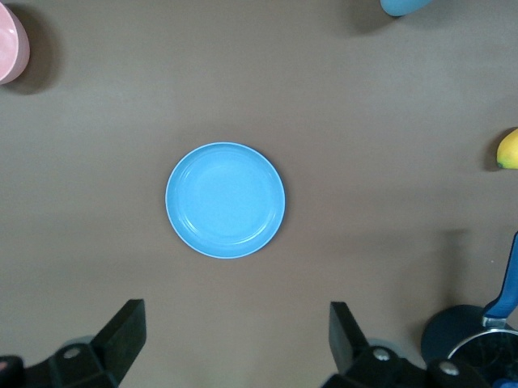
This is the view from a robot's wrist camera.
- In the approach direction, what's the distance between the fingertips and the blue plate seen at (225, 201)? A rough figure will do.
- Roughly 38 cm
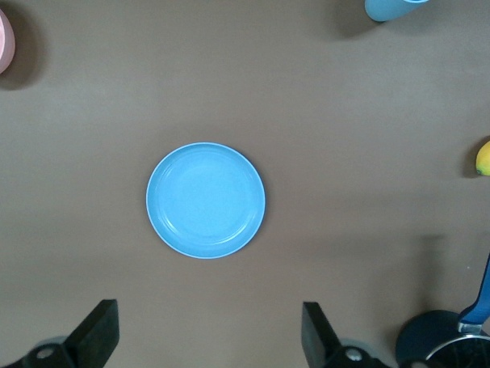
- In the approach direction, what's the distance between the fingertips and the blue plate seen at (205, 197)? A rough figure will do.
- Roughly 38 cm
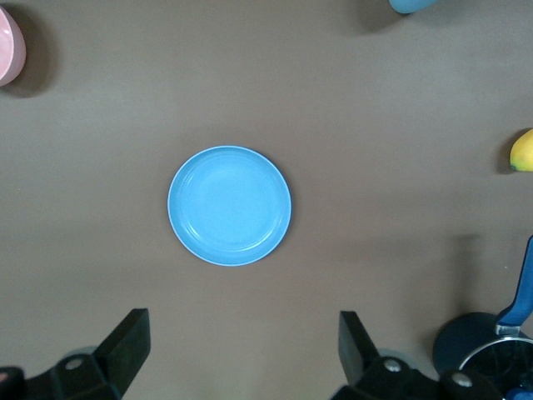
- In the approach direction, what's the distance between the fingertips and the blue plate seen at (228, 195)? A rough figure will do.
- Roughly 38 cm
